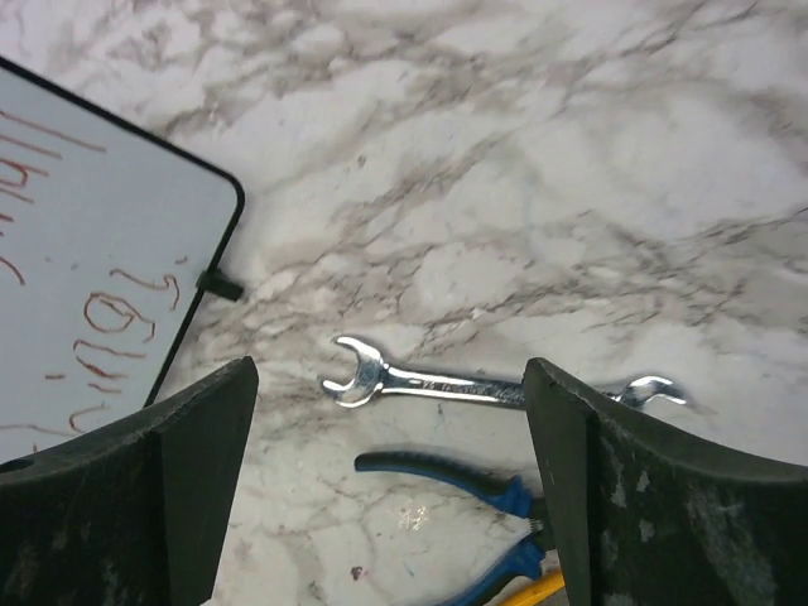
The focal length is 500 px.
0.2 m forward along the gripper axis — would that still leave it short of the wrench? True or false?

false

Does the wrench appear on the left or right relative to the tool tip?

left

